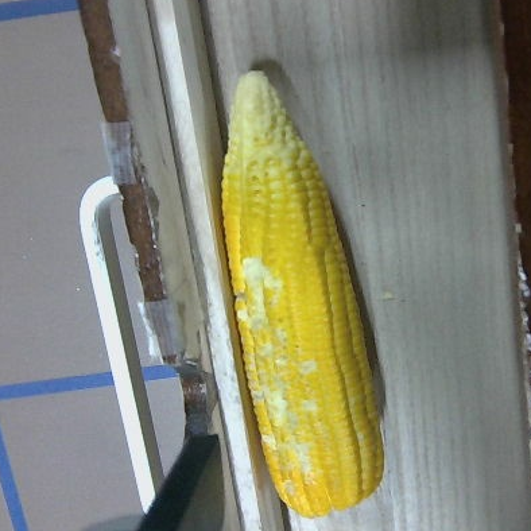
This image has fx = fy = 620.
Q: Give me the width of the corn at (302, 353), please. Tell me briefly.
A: The width across the corn at (302, 353) works out to 0.050 m.
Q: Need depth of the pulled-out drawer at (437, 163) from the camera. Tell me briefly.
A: From where the picture was taken, the pulled-out drawer at (437, 163) is about 0.292 m away.
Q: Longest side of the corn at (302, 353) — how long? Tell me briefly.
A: In the real world, the longest dimension of the corn at (302, 353) is about 0.193 m.
